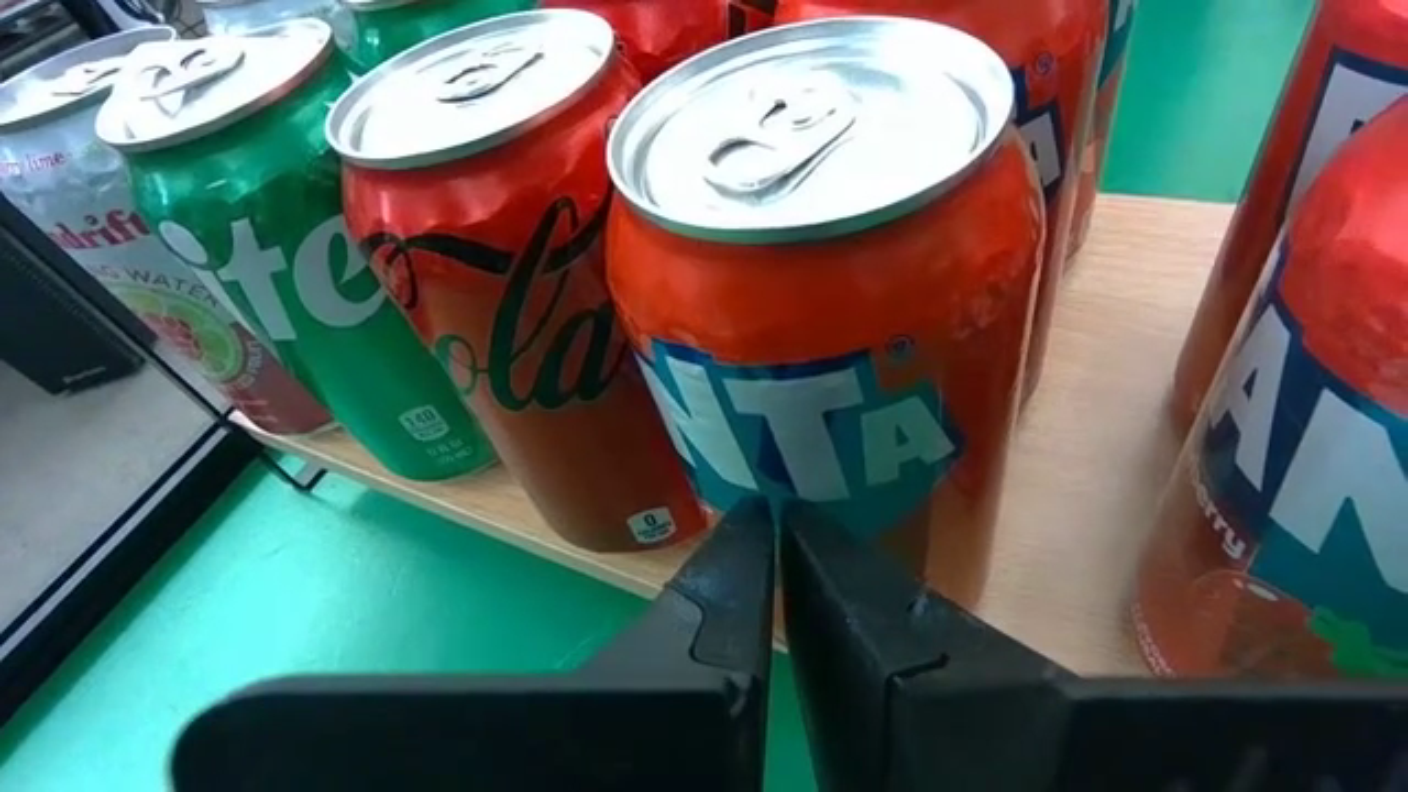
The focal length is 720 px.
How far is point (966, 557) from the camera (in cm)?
13.4
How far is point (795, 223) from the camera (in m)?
0.079
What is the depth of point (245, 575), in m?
0.287
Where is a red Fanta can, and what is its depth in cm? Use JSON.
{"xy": [1272, 581], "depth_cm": 10.4}
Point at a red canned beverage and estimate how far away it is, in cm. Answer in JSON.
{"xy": [823, 238], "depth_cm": 8.0}
